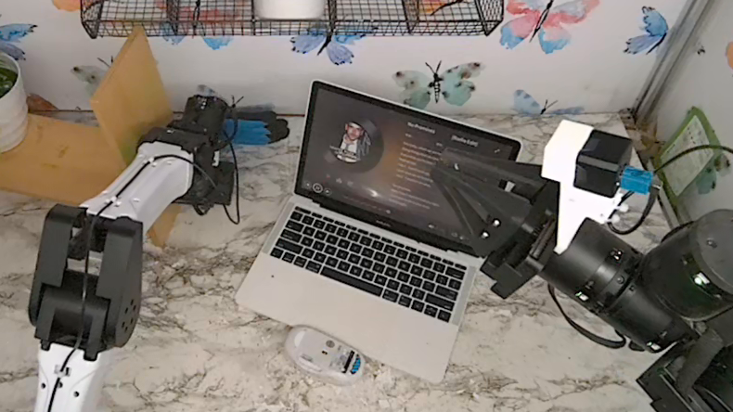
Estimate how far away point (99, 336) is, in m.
0.656
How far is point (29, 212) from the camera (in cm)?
110.0
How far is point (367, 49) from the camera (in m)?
1.149
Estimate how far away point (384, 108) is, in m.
0.981
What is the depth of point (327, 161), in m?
1.057
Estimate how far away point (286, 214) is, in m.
1.082
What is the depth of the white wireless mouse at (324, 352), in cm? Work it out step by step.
True size: about 10.8 cm
Edges: (286, 337), (363, 368)
Apparent size = sqrt((363 - 286)^2 + (368 - 337)^2) = 83 px
Focal length: about 700 px
Depth = focal length * true size / apparent size = 700 * 10.8 / 83 = 91.1 cm
